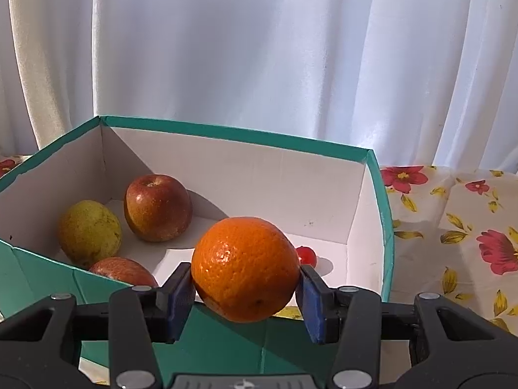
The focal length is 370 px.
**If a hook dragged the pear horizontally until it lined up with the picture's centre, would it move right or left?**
Right

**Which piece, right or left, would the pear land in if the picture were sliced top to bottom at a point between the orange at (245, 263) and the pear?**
Left

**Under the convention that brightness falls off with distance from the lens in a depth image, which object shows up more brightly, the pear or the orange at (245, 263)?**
The orange

